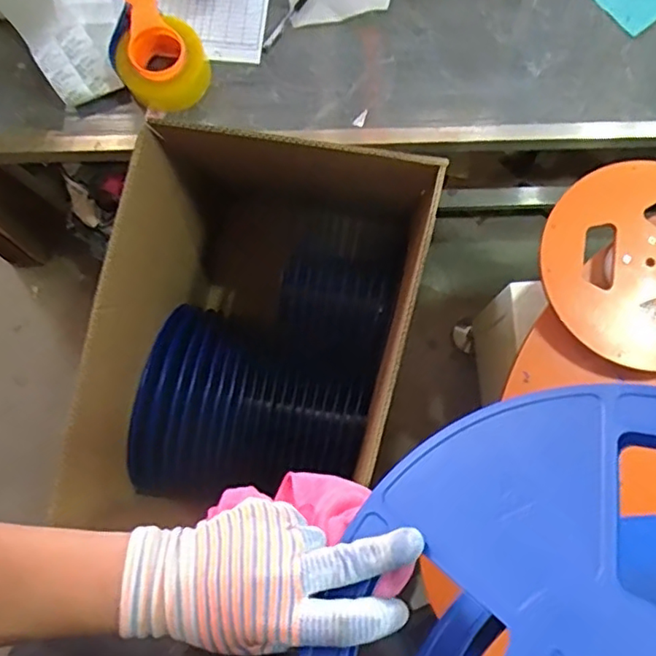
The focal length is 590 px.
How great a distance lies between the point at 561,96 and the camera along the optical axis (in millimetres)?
914

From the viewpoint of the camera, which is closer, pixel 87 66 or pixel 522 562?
pixel 522 562

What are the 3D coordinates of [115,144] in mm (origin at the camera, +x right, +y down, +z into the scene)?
(-330, -286, 929)

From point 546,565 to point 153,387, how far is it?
28.70 inches

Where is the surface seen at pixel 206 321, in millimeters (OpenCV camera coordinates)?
(-201, -11, 981)

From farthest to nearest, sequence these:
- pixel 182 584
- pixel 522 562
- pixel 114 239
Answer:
pixel 114 239
pixel 182 584
pixel 522 562

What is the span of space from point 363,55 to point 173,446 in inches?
27.06

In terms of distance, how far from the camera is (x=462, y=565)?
329 mm

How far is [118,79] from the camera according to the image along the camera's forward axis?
940 mm

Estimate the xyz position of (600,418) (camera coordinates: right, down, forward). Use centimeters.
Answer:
(15.8, 5.3, 33.3)

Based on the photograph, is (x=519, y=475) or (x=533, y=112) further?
(x=533, y=112)

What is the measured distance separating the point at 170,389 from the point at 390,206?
0.534 meters

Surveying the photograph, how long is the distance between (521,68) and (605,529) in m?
0.805

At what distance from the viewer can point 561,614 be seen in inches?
11.47

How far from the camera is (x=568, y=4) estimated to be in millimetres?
894

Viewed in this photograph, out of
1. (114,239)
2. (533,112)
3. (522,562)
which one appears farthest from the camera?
(533,112)

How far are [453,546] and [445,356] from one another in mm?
956

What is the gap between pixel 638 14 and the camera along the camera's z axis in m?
0.903

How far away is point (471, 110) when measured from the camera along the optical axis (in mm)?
916

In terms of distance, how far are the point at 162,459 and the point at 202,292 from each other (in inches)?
14.00

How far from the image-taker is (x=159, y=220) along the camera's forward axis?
2.597ft

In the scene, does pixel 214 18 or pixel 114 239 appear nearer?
pixel 114 239

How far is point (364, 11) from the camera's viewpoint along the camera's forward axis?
919 millimetres
